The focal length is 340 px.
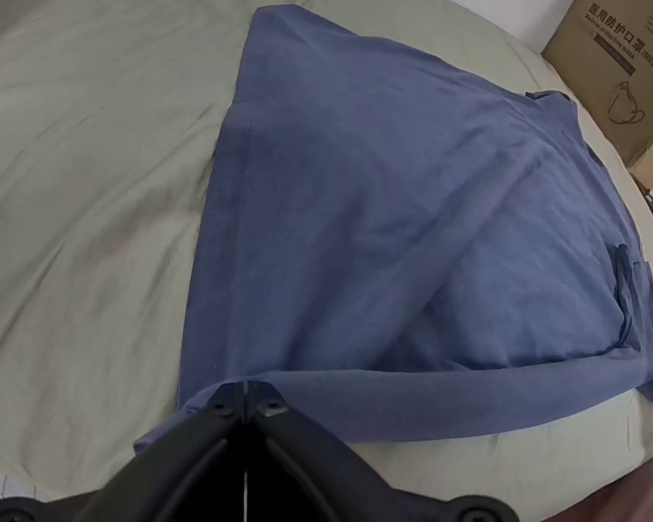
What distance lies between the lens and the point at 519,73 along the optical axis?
0.592 metres

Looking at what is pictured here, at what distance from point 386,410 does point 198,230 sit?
12.9 cm

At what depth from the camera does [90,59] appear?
21.2cm

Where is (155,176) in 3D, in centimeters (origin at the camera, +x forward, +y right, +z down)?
(17.7, -9.9, -5.1)

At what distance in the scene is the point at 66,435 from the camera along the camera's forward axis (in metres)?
0.102

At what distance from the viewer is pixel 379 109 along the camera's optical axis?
294 mm

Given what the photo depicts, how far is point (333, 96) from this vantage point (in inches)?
10.99

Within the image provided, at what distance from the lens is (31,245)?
0.130m

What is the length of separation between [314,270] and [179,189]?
0.296 ft

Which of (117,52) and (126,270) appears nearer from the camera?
(126,270)

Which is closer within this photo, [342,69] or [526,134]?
[342,69]

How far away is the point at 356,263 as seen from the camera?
0.198 meters

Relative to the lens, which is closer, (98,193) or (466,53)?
(98,193)

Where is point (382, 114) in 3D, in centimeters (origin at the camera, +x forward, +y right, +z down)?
(29.2, 5.6, -13.2)

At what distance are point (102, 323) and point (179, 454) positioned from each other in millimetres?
97

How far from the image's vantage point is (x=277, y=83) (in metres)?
0.263

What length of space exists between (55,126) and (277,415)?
235 mm

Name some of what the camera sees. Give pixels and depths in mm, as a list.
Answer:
- blue hem (413, 401): 145 mm
